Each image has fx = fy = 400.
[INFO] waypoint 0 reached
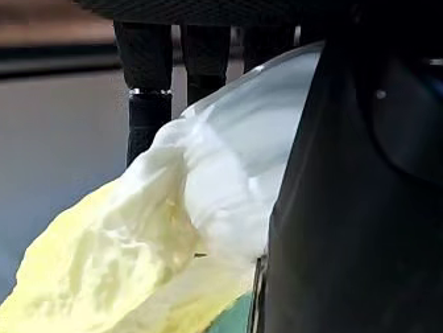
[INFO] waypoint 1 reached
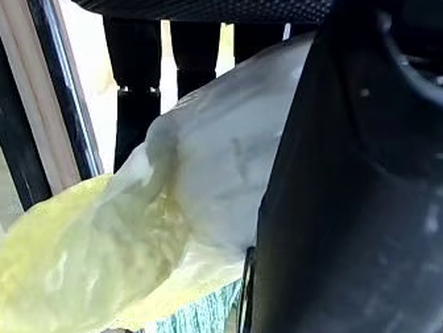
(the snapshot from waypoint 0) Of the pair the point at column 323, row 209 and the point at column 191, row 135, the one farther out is the point at column 191, row 135.
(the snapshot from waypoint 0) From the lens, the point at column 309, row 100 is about 0.070m away.
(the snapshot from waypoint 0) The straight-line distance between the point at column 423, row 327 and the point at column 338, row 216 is 0.026m.
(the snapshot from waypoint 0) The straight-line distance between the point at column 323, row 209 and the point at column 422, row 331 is 0.028m.
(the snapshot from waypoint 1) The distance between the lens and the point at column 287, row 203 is 0.073m.
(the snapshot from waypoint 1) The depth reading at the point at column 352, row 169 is 0.058m.
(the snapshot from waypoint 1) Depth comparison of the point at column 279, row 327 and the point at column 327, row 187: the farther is the point at column 279, row 327.
